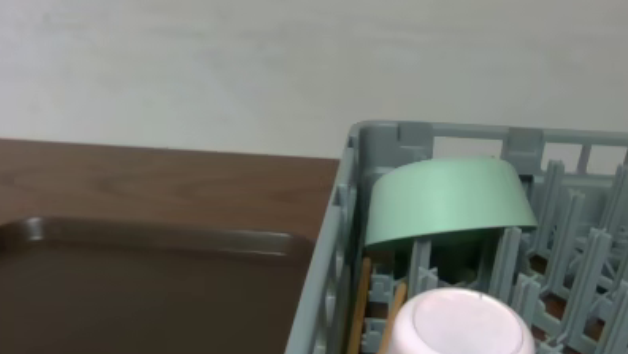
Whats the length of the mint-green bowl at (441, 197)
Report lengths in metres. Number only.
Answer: 0.098
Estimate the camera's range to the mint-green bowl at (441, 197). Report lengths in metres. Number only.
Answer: 0.309
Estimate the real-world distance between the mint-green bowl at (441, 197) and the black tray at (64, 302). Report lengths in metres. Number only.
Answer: 0.286
